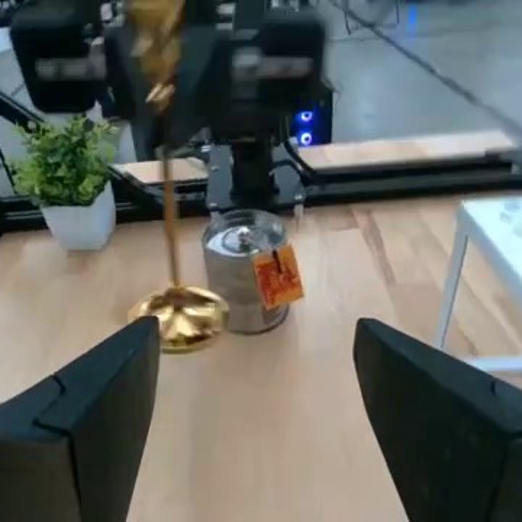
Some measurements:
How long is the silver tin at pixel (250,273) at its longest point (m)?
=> It measures roughly 0.11 metres.
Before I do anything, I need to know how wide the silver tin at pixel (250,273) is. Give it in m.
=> It measures about 0.08 metres.
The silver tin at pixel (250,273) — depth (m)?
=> Depth: 0.39 metres.
